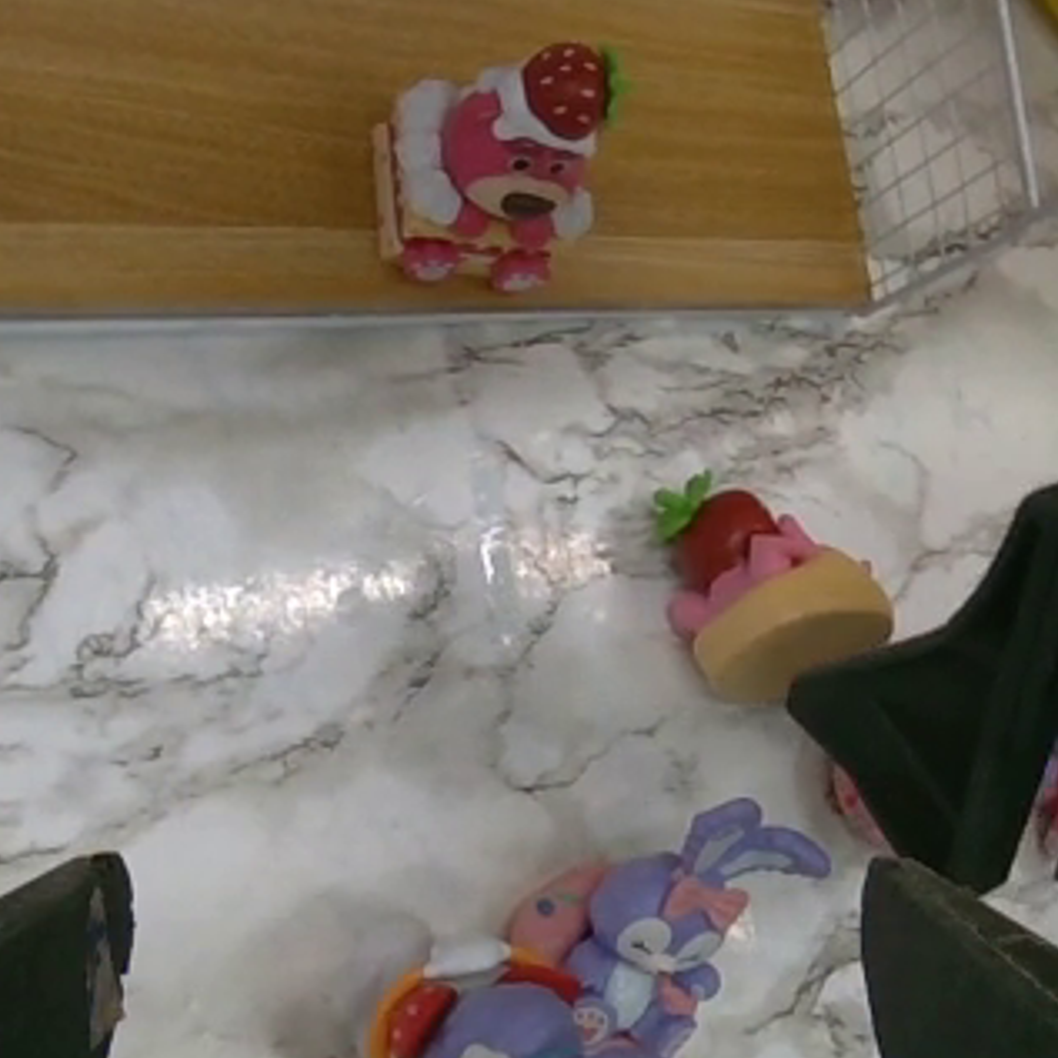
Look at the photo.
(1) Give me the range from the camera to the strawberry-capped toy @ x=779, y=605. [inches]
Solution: about 14.1 in
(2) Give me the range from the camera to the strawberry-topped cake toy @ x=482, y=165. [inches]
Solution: about 12.3 in
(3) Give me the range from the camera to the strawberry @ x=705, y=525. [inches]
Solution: about 15.0 in
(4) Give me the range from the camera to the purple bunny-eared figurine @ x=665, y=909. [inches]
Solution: about 13.1 in
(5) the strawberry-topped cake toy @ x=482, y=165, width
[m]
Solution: about 0.054 m
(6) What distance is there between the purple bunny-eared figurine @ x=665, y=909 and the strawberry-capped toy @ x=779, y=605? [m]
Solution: about 0.090 m
